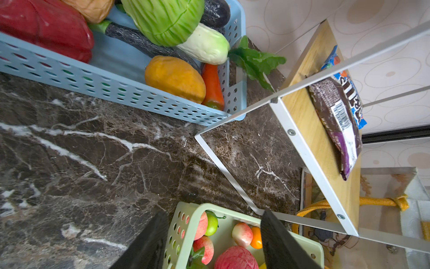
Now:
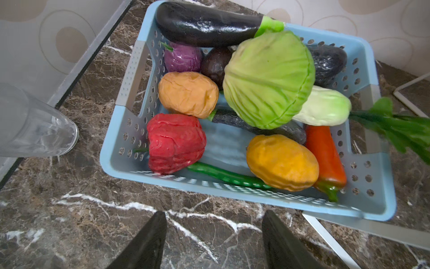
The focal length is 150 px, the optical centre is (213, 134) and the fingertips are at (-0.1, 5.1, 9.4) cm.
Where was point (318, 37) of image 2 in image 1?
out of view
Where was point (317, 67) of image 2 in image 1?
[210, 10]
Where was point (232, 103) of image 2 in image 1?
[128, 4]
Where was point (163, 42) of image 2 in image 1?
out of view
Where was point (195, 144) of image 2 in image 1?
[75, 35]
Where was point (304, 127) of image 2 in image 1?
[201, 68]
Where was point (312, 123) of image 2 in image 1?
[204, 58]
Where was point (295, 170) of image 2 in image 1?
[186, 82]
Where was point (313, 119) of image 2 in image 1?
[205, 53]
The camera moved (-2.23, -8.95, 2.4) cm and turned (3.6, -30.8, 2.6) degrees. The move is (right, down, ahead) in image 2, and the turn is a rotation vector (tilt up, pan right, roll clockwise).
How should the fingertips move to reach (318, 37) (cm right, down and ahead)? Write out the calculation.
Same point in image 1: out of view, so can't triangulate
Estimated depth ≈ 20.0 cm
Right of the camera ≈ 14.1 cm
Down from the camera ≈ -12.1 cm
From the fingertips = (right, down, depth) − fingertips = (14.1, -12.1, 20.0) − (-0.1, 5.1, 9.4) = (14.2, -17.2, 10.6) cm
Between the fingers? no
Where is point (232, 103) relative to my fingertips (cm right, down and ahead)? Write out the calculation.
Same point in image 1: (128, 4)
Lens distortion: small, but non-square pixels can throw off triangulation
Estimated depth ≈ 17.7 cm
Right of the camera ≈ 2.3 cm
Down from the camera ≈ -3.5 cm
From the fingertips = (right, down, depth) − fingertips = (2.3, -3.5, 17.7) − (-0.1, 5.1, 9.4) = (2.4, -8.6, 8.3) cm
Between the fingers? no
